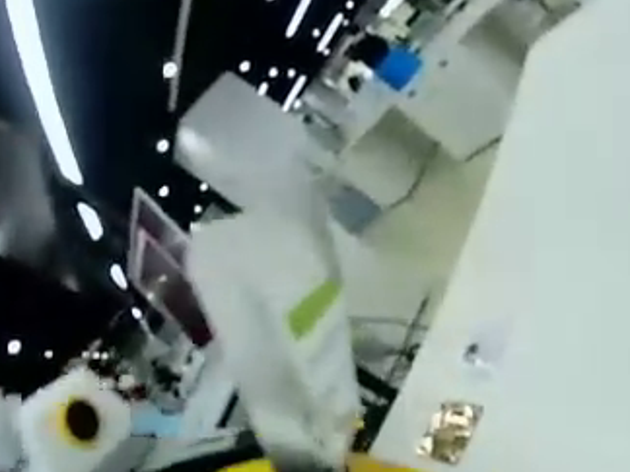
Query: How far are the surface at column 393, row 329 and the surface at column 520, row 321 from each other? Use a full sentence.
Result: Taking depth into account, the surface at column 393, row 329 and the surface at column 520, row 321 are 1.76 meters apart.
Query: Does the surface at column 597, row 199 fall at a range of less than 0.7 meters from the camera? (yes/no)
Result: Yes.
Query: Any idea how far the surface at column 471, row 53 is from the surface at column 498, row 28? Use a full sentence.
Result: The segment joining the surface at column 471, row 53 and the surface at column 498, row 28 has a length of 0.56 meters.
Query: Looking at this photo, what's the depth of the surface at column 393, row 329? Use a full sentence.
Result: The surface at column 393, row 329 has a depth from the camera of 2.06 meters.
